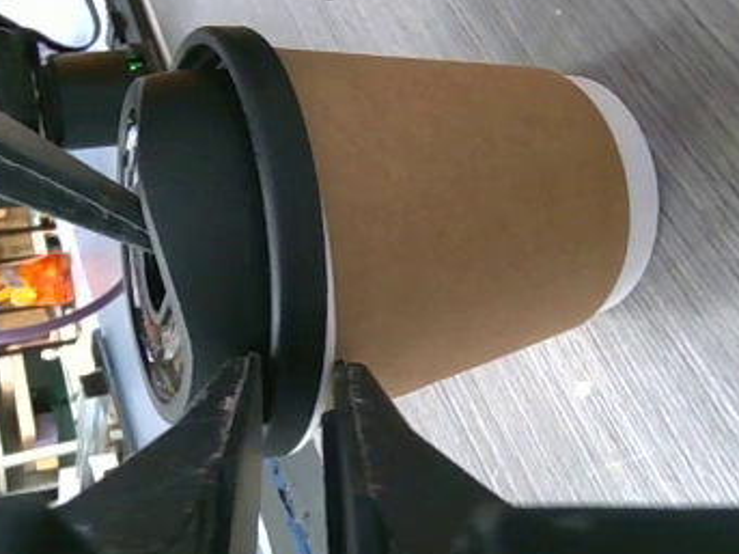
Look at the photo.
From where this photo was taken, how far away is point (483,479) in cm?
28
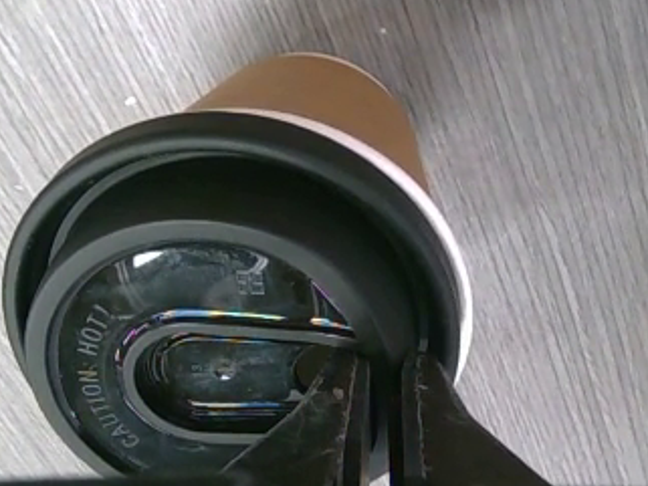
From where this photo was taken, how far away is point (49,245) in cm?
15
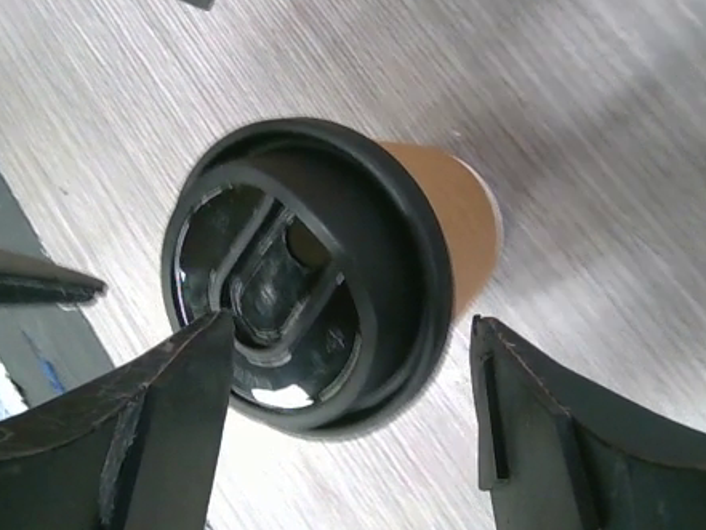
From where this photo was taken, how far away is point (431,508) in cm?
28
